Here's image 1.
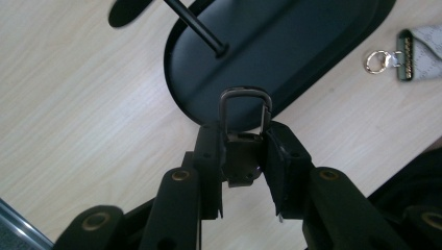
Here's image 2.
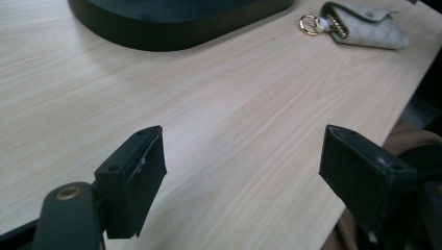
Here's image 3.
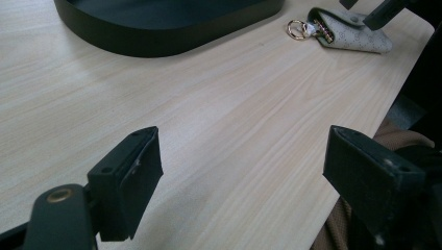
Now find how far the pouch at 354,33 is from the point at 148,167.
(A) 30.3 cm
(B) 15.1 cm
A
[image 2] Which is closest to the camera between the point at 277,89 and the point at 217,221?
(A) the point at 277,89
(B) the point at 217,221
B
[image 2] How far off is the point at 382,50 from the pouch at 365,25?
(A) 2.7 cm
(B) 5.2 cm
B
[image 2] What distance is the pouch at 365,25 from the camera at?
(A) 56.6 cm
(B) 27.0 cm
B
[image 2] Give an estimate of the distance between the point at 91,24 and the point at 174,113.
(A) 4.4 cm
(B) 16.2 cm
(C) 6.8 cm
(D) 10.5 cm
D
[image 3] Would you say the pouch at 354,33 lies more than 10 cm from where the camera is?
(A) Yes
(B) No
A
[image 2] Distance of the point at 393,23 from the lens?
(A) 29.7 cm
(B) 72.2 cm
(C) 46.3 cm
A
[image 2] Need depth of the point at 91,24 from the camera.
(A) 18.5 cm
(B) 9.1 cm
A
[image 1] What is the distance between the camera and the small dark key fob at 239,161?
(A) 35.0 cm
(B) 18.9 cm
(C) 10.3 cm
C
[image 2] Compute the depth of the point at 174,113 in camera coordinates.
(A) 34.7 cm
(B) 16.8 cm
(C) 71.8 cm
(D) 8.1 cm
B
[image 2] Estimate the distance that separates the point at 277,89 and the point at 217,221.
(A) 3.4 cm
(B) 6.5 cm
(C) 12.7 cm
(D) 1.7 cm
C
